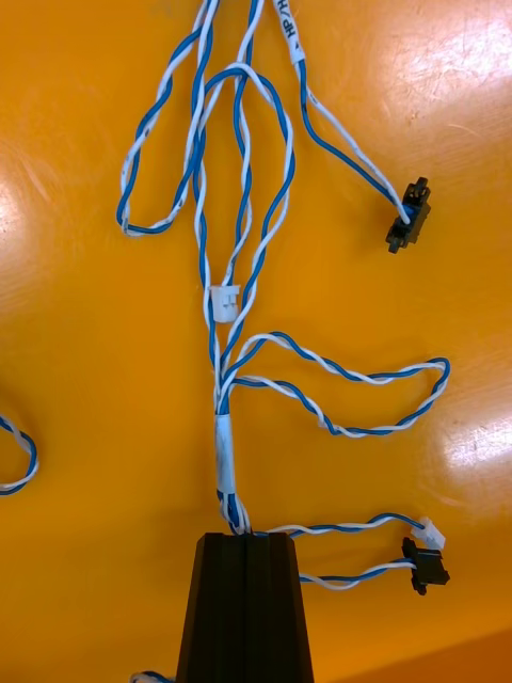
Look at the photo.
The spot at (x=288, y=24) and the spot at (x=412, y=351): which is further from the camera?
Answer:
The spot at (x=412, y=351), by depth.
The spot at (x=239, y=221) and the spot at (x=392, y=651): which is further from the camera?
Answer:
The spot at (x=392, y=651), by depth.
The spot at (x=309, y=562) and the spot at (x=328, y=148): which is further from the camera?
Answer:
The spot at (x=309, y=562), by depth.
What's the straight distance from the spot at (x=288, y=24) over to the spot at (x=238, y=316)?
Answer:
Just about 59mm.
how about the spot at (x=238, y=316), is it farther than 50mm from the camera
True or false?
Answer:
true
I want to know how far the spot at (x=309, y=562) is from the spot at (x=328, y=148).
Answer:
Approximately 113mm.
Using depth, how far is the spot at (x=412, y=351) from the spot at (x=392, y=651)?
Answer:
Best guess: 108mm.
